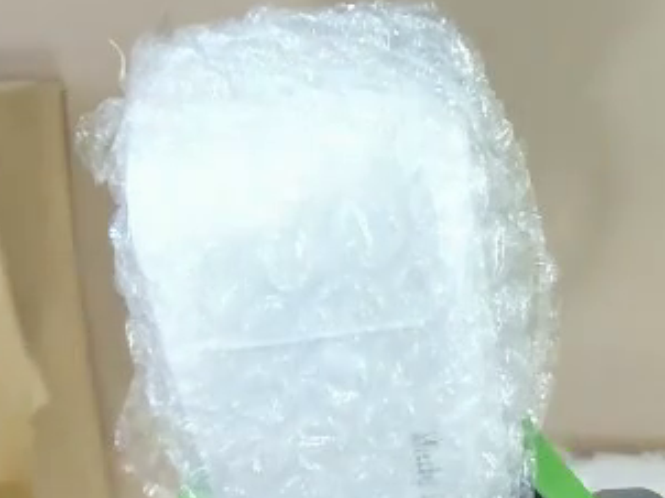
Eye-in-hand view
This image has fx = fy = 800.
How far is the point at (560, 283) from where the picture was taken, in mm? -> 365 mm
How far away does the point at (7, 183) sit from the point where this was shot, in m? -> 0.304 m
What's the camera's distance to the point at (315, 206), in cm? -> 10.1 cm
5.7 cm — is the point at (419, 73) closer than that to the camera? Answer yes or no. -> no
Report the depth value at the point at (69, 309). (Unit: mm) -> 369 mm
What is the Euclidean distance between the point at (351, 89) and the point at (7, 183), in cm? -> 24.4 cm
